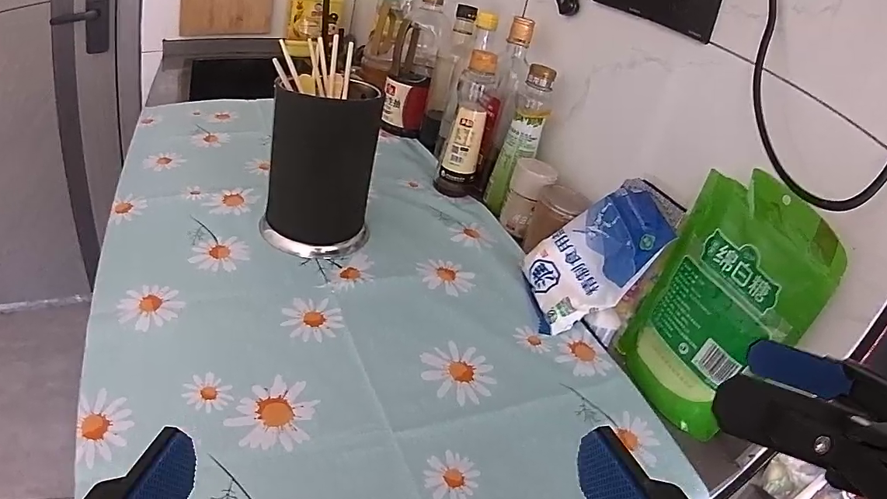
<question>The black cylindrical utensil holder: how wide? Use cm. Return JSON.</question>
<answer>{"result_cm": 9.8}</answer>
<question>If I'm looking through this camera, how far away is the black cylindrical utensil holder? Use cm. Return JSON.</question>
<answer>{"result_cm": 41.1}</answer>
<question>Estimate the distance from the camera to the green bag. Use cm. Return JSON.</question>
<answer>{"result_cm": 31.6}</answer>
